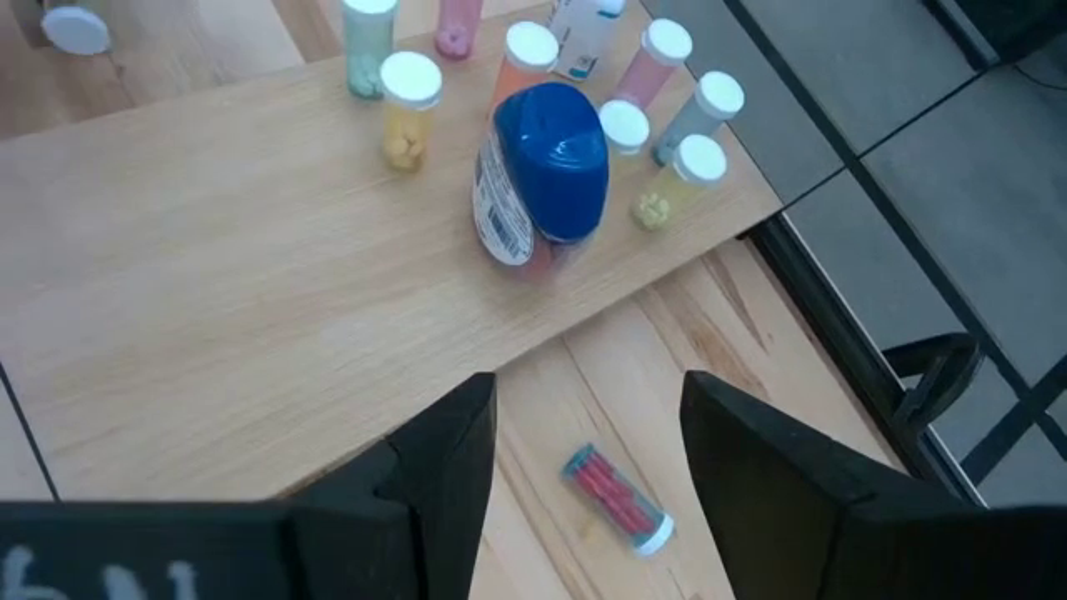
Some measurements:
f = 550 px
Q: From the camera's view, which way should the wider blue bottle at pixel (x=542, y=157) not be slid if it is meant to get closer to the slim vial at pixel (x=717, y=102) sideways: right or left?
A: left
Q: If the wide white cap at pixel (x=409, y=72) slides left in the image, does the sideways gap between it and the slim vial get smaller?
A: no
